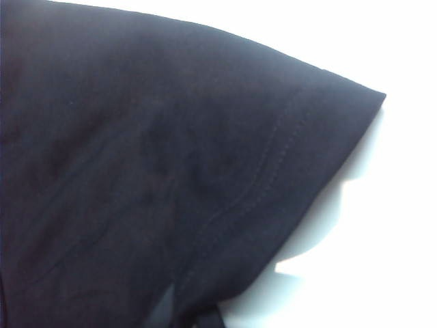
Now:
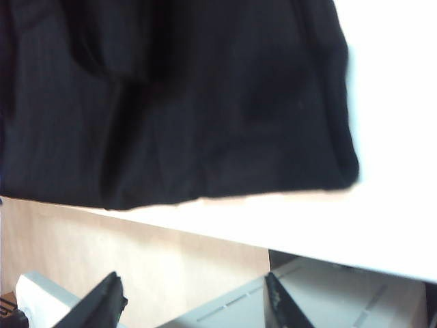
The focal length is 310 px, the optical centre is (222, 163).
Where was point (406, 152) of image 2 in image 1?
out of view
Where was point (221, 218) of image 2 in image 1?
out of view
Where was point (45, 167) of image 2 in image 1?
out of view
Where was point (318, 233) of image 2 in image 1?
out of view
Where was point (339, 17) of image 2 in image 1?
out of view
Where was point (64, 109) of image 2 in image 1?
out of view
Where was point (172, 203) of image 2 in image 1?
out of view
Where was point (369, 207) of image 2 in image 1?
out of view
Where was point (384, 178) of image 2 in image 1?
out of view
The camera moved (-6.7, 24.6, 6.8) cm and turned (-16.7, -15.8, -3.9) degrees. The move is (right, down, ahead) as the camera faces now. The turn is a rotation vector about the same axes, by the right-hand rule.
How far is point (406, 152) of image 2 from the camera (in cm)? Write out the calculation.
Same point in image 1: out of view, so can't triangulate
Depth ~ 11.1 cm
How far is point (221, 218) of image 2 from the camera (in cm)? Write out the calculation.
Same point in image 1: out of view, so can't triangulate
Depth ~ 17.8 cm
